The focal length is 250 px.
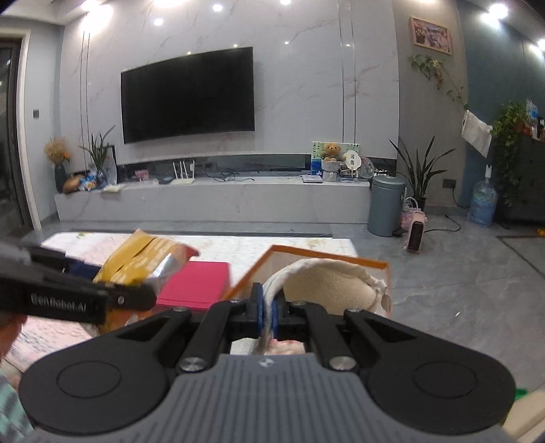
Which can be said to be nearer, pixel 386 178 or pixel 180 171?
pixel 386 178

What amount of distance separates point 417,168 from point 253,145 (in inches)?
49.64

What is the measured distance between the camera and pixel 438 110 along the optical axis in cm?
156.7

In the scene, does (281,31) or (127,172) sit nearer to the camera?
(281,31)

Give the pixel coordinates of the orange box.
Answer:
[327,257]

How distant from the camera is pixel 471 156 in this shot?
1676 millimetres

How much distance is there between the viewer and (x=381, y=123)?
65.88 inches

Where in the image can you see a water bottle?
(482, 204)

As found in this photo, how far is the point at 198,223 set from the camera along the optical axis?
72.82 inches

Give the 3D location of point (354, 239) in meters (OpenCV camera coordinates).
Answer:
(0.540, 0.049, 1.566)

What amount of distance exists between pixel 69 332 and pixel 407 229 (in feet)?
5.93

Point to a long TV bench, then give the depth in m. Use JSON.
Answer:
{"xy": [211, 201], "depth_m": 1.798}

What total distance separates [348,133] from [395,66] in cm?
70.6

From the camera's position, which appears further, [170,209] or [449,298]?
[170,209]

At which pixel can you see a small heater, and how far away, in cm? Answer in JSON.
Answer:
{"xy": [415, 230], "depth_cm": 129.0}

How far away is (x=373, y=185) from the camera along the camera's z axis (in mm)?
1542

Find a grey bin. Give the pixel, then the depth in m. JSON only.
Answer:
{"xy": [386, 204], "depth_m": 1.498}

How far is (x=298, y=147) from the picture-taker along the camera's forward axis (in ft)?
5.95

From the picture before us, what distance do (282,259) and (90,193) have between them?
217.8 cm

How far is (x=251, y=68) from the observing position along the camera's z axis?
4.973 ft

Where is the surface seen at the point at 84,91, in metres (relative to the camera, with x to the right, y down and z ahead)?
(-1.751, -1.328, 1.661)

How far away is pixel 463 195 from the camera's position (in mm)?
1839
